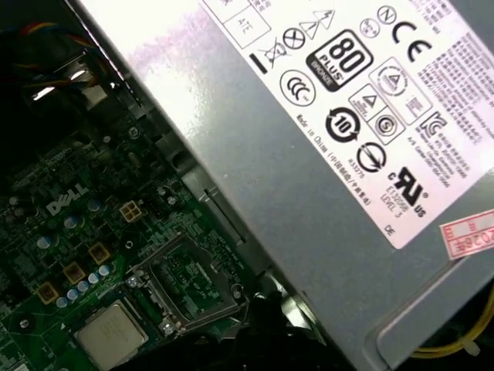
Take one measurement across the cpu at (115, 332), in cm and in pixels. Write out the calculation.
Real size ≈ 3.3 cm
Opposite edges: (87, 353), (135, 319)
Size in pixels = sqrt((135 - 87)^2 + (353 - 319)^2) = 59 px
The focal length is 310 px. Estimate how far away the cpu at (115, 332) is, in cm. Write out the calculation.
Depth = focal length * real size / size in pixels = 310 * 3.3 / 59 = 17.3 cm
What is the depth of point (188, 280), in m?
0.190
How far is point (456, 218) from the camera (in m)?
0.059
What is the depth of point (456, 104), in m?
0.061
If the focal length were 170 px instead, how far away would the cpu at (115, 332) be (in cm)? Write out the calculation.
Depth = focal length * real size / size in pixels = 170 * 3.3 / 59 = 9.5 cm
